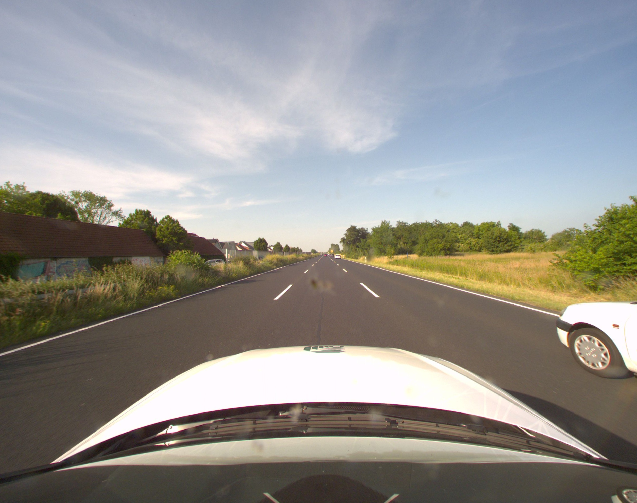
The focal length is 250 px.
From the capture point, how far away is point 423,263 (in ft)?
85.6

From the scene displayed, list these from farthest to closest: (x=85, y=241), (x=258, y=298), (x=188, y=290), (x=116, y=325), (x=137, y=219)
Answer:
(x=137, y=219) → (x=85, y=241) → (x=188, y=290) → (x=258, y=298) → (x=116, y=325)

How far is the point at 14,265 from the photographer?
19913mm

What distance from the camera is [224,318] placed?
601 cm

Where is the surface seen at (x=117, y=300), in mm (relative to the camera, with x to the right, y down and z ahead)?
(-5979, 1445, 7391)

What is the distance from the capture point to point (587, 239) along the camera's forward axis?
474 inches

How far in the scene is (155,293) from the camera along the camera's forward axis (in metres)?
8.55

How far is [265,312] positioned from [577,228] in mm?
15516

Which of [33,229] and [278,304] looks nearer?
[278,304]

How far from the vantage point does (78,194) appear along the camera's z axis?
247 ft

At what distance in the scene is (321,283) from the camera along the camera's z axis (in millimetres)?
12543

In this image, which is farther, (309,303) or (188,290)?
(188,290)

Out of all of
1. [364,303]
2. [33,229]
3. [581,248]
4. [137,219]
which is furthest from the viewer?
[137,219]

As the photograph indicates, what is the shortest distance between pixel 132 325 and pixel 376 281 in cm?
1062

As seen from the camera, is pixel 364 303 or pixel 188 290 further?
pixel 188 290

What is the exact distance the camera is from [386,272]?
19.3 m

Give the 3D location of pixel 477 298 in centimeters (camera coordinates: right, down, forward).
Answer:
(519, 150, 797)

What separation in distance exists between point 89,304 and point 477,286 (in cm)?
1321

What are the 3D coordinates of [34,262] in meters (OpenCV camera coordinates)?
(-24.68, 0.94, 21.66)

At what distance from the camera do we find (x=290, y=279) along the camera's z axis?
587 inches

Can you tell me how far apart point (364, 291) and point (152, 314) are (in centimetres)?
699

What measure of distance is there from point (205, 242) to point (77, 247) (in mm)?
30046

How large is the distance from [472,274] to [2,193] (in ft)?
222
